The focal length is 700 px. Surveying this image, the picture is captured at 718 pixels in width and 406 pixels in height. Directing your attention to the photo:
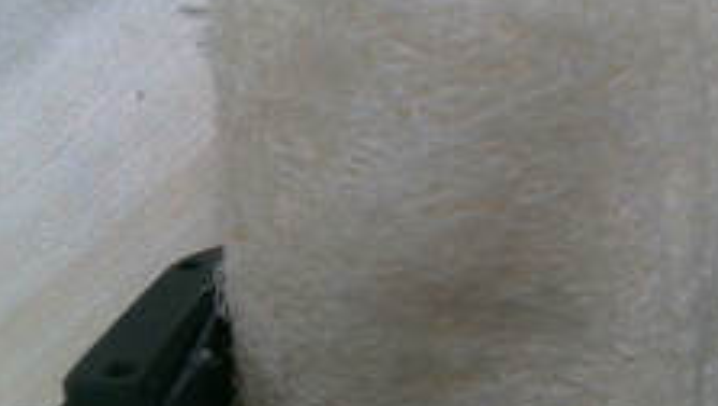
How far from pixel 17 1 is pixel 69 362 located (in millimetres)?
70

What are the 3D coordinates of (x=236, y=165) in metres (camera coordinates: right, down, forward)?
(-0.012, -0.004, 0.073)

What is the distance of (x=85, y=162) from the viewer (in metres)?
0.140

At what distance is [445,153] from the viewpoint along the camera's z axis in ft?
0.211

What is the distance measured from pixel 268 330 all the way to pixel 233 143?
0.065ft

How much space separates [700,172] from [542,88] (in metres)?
0.019

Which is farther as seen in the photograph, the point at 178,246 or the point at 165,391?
the point at 178,246

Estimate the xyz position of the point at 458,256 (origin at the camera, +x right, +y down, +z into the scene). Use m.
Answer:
(0.010, 0.005, 0.066)

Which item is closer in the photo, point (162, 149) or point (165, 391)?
point (165, 391)

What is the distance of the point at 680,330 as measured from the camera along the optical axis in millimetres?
68

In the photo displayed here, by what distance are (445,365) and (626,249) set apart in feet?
0.068

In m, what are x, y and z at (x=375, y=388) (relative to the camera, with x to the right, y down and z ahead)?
(0.002, 0.019, 0.070)

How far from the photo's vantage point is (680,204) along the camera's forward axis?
6.6 centimetres

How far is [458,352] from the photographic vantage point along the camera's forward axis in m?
0.068

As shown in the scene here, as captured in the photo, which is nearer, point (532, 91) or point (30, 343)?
point (532, 91)

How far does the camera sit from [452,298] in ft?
0.219

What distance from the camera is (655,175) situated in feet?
0.213

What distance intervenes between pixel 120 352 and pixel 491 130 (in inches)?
1.71

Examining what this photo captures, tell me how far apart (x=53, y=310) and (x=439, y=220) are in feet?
0.351

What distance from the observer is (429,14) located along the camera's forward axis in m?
0.062

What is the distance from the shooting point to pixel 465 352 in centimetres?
6.7
